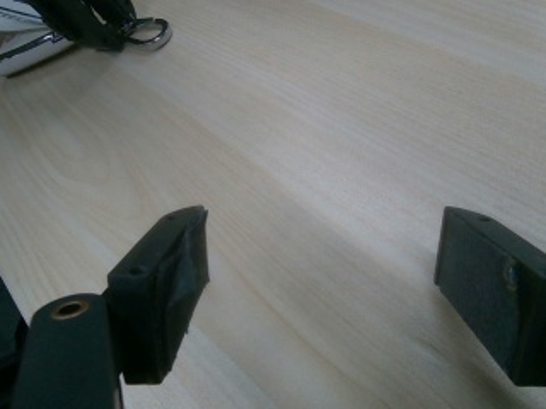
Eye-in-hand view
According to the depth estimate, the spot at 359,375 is 0.111 m from the camera.
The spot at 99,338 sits 0.059 m from the camera.
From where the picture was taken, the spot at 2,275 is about 0.173 m away.
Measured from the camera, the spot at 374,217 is 0.129 m away.
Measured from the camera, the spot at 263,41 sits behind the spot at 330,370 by 0.067 m.
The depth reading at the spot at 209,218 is 0.149 m.
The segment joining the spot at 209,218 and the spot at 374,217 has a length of 0.064 m.
